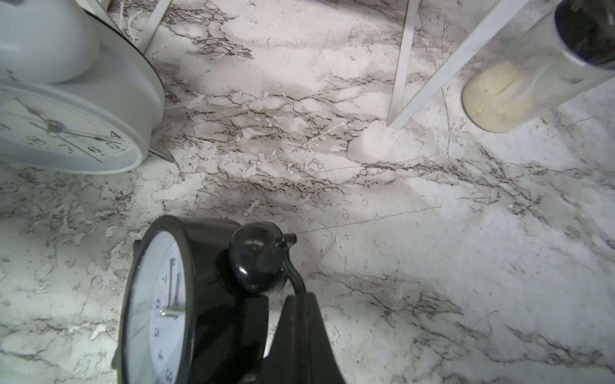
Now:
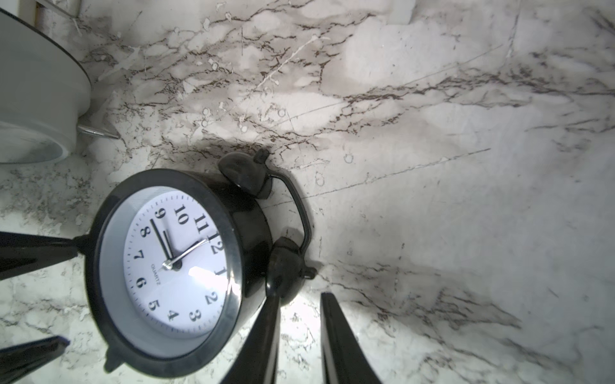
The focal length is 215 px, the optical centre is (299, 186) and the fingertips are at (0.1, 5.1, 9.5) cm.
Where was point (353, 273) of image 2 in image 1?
[367, 281]
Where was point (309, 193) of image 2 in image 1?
[338, 223]
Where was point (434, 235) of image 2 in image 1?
[416, 256]
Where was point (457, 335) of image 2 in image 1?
[431, 322]
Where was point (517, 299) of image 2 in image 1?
[460, 296]
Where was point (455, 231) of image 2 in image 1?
[427, 254]
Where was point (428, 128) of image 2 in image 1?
[410, 190]
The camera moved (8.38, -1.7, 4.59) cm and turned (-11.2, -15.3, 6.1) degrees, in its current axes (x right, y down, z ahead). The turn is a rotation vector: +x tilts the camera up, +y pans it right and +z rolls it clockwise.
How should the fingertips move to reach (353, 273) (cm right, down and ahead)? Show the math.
Same point in image 1: (367, 281)
Lens distortion: small
With the camera's turn undone = (367, 281) rotated by (11.2, 15.3, -6.1) degrees = (439, 232)
Parallax in x = 439 − 353 = 86 px
Pixels from centre = 439 − 299 = 140 px
Depth = (focal length × move right − pixels from centre × move ahead) / parallax = (215 × 8.38 − 140 × 4.59) / 86 = (1801.7 − 642.6) / 86 = 1159.1 / 86 = 13.5 cm
Right of the camera ≈ 3.3 cm
Down from the camera ≈ 5.1 cm
Offset = (right, down, depth) − fingertips = (3.3, 5.1, 13.5) − (0.1, 5.1, 9.5) = (3.2, 0.0, 4.0) cm
Between the fingers? no
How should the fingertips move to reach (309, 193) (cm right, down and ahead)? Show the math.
Same point in image 1: (338, 223)
Lens distortion: small
With the camera's turn undone = (338, 223) rotated by (11.2, 15.3, -6.1) degrees = (403, 174)
Parallax in x = 403 − 309 = 94 px
Pixels from centre = 403 − 299 = 104 px
Depth = (focal length × move right − pixels from centre × move ahead) / parallax = (215 × 8.38 − 104 × 4.59) / 94 = (1801.7 − 477.36) / 94 = 1324.34 / 94 = 14.1 cm
Right of the camera = (x − centre x) × depth / focal length = (309 − 299) × 14.1 / 215 = 0.7 cm
Down from the camera = (y − centre y) × depth / focal length = (193 − 186) × 14.1 / 215 = 0.5 cm
Offset = (right, down, depth) − fingertips = (0.7, 0.5, 14.1) − (0.1, 5.1, 9.5) = (0.6, -4.6, 4.6) cm
Between the fingers? no
